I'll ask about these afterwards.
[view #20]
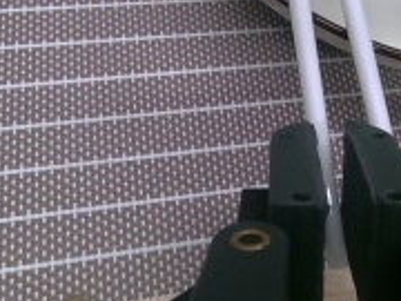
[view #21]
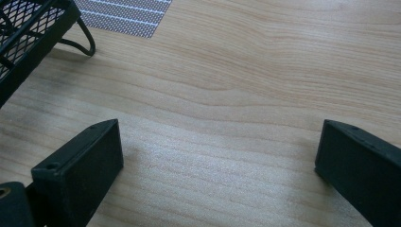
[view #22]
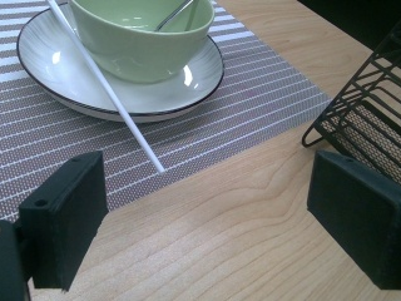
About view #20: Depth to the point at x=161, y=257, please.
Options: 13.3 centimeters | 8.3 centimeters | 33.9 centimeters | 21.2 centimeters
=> 13.3 centimeters
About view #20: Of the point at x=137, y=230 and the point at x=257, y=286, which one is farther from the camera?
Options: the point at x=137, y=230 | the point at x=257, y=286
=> the point at x=137, y=230
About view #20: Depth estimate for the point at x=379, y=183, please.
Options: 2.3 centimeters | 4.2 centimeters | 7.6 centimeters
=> 7.6 centimeters
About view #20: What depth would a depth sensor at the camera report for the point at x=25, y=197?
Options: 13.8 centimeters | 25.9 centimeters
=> 13.8 centimeters
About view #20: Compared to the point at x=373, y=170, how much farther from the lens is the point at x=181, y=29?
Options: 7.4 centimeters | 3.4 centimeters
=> 7.4 centimeters
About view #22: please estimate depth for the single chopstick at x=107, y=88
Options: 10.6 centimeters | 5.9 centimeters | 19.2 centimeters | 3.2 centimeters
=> 19.2 centimeters
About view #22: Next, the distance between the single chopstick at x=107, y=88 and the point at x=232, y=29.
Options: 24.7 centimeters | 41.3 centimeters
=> 24.7 centimeters
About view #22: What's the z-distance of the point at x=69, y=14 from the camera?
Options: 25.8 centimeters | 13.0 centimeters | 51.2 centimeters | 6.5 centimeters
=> 25.8 centimeters
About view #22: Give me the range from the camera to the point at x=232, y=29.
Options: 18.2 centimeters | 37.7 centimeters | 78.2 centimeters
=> 37.7 centimeters
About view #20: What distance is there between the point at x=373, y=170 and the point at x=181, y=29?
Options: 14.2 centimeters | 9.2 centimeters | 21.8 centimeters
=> 9.2 centimeters
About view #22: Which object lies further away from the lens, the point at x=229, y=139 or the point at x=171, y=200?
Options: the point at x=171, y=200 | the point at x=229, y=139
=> the point at x=229, y=139
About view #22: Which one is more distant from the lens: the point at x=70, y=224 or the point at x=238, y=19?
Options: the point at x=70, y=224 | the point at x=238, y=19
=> the point at x=238, y=19
